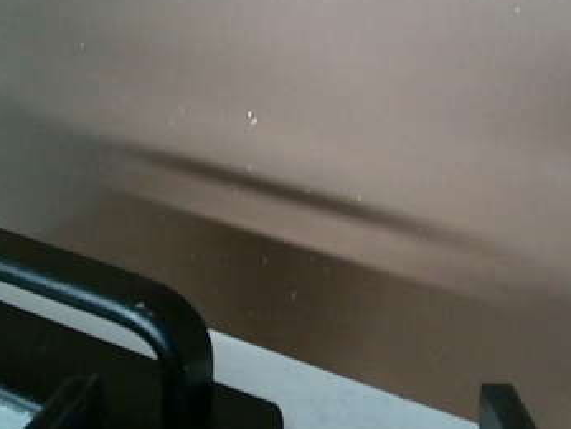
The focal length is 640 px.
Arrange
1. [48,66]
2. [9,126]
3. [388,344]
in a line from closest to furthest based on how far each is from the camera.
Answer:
[388,344] < [48,66] < [9,126]

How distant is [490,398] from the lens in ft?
0.453

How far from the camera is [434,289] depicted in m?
0.285

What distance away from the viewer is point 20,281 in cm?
16.1

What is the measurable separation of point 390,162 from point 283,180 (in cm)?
5.4

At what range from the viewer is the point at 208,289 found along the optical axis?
0.343m

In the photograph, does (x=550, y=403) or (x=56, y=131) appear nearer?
(x=550, y=403)

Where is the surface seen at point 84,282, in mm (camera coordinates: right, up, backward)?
(-47, -16, -156)

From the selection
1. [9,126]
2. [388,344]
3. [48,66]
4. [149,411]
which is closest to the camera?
[149,411]

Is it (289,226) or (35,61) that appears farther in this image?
(35,61)

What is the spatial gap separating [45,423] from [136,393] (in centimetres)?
3.7

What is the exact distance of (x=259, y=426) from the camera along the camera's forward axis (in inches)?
6.54

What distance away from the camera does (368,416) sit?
0.579 ft

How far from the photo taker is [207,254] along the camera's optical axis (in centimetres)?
33.5

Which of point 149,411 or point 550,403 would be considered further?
point 550,403

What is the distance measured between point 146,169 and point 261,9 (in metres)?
0.107

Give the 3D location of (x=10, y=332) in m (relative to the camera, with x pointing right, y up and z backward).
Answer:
(-0.075, -0.032, -0.186)

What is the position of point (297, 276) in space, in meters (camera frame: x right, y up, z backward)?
(0.007, -0.030, -0.315)

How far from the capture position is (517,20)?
0.747ft

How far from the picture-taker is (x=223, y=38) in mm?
285

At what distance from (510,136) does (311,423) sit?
138 mm

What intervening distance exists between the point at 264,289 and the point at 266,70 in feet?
0.365

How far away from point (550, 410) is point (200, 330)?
194 mm
